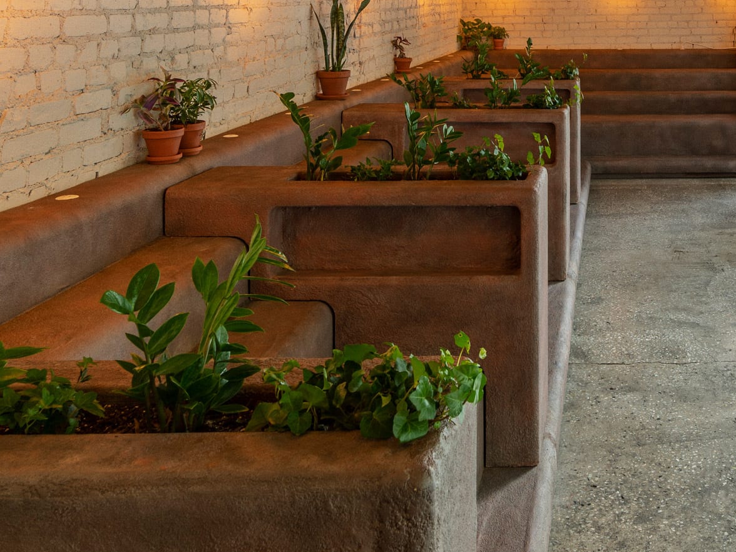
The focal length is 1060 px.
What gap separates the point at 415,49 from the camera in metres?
9.31

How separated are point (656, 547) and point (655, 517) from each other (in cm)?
18

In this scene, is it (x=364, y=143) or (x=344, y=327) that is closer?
(x=344, y=327)

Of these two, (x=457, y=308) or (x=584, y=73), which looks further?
(x=584, y=73)

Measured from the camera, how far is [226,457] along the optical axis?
129cm

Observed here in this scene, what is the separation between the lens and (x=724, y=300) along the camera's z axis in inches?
212

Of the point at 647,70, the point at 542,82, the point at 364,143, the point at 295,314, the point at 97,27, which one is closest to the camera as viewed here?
the point at 295,314

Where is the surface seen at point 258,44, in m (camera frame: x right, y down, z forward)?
(-0.55, -1.16, 5.34)

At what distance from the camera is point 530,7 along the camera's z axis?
1188 centimetres

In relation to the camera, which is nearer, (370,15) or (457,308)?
(457,308)

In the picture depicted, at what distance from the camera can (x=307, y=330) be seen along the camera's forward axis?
3.02 m

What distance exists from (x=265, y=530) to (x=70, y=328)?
1477 millimetres

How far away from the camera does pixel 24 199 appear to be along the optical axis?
333 cm

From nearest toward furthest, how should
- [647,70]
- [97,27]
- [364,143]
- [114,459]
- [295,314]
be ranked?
1. [114,459]
2. [295,314]
3. [97,27]
4. [364,143]
5. [647,70]

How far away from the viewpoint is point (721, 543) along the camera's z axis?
2.93m

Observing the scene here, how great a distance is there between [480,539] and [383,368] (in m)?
1.47

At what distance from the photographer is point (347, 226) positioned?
3.44m

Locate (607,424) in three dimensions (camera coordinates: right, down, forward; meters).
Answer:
(0.87, 0.54, 3.83)

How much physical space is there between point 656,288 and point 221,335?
445 centimetres

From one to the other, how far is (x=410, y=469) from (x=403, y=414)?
9cm

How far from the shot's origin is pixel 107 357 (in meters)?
2.60

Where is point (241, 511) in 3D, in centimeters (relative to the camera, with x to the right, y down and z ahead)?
(-14, 27, 124)

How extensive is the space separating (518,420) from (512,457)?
0.39 feet
